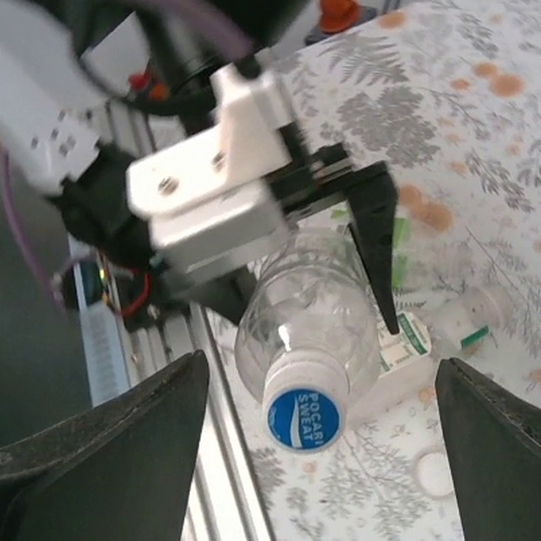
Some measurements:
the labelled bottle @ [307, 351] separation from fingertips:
4.5 cm
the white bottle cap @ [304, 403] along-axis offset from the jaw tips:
0.6 cm
